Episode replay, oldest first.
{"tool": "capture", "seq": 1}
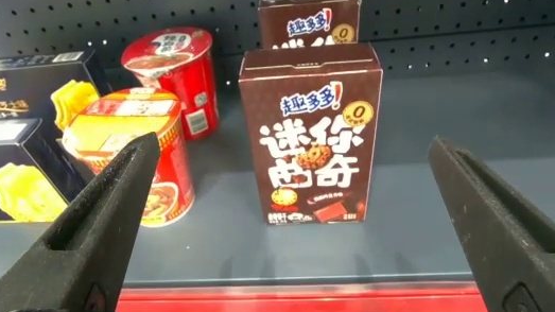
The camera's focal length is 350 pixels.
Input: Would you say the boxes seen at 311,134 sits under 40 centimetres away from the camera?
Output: Yes.
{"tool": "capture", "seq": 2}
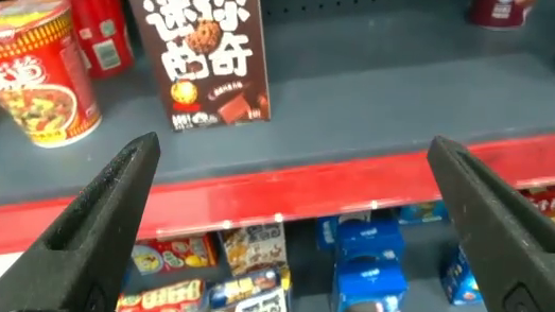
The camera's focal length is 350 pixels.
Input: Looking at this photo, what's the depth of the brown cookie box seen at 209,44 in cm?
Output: ~26.5 centimetres.
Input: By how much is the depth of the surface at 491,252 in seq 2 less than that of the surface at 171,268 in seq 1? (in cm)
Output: 20.5 centimetres.
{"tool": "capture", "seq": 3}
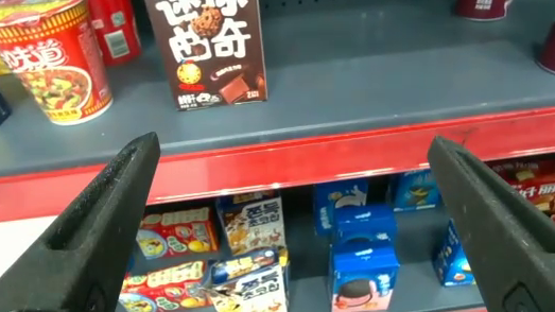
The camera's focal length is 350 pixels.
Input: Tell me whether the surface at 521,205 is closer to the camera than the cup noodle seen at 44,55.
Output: Yes.
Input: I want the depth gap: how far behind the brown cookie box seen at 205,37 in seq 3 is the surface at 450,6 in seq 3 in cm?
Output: ~21.2 centimetres.
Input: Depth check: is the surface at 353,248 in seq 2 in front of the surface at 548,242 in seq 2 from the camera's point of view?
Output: No.
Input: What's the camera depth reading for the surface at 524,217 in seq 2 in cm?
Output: ~8.9 centimetres.
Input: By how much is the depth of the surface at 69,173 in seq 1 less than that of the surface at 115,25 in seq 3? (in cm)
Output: 8.1 centimetres.
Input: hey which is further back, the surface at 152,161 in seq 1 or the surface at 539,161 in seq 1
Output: The surface at 539,161 in seq 1.
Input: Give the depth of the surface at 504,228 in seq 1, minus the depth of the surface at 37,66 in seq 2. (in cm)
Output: -17.8 centimetres.
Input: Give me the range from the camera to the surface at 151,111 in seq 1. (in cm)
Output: ~28.6 centimetres.
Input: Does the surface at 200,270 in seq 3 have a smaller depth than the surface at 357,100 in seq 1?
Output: No.
